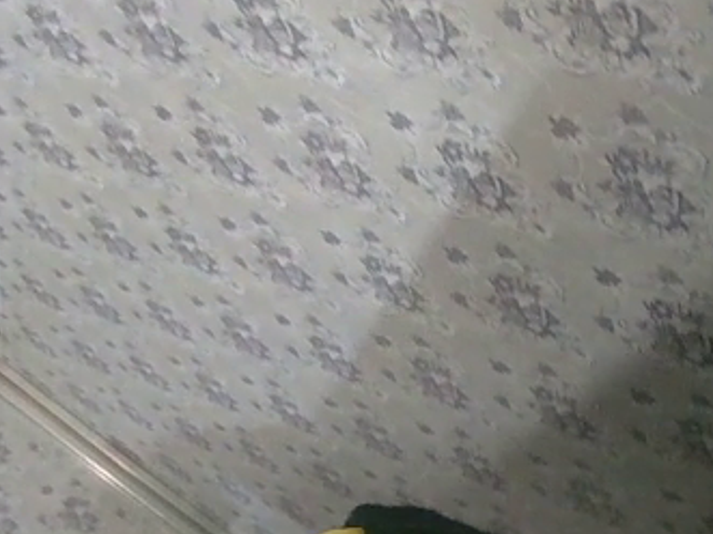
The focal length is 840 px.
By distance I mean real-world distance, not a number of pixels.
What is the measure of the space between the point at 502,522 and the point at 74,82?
1.441 feet

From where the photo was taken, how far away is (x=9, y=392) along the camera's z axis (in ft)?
3.285

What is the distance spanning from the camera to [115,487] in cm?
100.2

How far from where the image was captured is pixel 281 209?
0.520 metres

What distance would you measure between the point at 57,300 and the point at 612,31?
2.029 ft

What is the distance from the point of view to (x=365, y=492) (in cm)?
72.7

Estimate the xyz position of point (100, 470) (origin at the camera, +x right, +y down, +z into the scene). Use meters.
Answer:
(-0.301, 0.240, 0.998)

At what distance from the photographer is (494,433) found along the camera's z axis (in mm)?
562

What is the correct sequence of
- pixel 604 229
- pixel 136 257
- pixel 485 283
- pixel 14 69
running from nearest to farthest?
pixel 604 229, pixel 485 283, pixel 14 69, pixel 136 257

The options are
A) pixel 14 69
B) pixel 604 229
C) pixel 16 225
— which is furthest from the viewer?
pixel 16 225

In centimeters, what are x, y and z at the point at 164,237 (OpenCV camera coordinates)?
(-14.0, -2.1, 61.7)

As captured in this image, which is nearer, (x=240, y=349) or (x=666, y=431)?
(x=666, y=431)

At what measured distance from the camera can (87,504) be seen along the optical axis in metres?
0.983

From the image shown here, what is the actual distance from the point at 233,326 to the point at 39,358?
38.0 centimetres

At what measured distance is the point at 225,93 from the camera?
474 mm

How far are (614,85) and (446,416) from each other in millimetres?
299

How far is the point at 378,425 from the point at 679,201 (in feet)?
1.099

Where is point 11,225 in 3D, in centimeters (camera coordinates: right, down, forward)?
(-30.1, -3.7, 73.8)

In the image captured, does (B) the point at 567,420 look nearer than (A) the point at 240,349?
Yes

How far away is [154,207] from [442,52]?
0.950 ft

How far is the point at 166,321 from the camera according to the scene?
0.707 m

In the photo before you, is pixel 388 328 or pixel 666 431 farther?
pixel 388 328

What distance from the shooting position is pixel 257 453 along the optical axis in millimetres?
794
